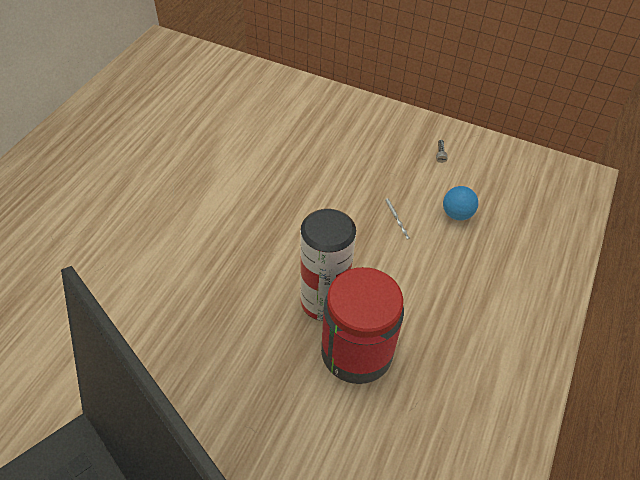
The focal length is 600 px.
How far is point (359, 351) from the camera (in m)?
0.556
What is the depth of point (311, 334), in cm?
65.1
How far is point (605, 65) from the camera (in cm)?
104.4
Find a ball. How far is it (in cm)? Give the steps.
Position in the image: (460, 203)
Opposite edges: (443, 203), (477, 203)
Apparent span = 477 - 443 = 34 px
Real span ~ 4.0 cm
Depth = focal length * real span / apparent span = 600 * 4.0 / 34 = 70.6 cm
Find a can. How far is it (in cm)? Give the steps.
Position in the image: (324, 255)
Opposite edges: (301, 265), (352, 265)
Apparent span = 352 - 301 = 51 px
Real span ~ 5.0 cm
Depth = focal length * real span / apparent span = 600 * 5.0 / 51 = 58.8 cm
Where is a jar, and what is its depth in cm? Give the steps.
Position in the image: (361, 324)
Opposite edges: (323, 323), (400, 327)
Apparent span = sqrt((400 - 323)**2 + (327 - 323)**2) = 77 px
Real span ~ 7.1 cm
Depth = focal length * real span / apparent span = 600 * 7.1 / 77 = 55.3 cm
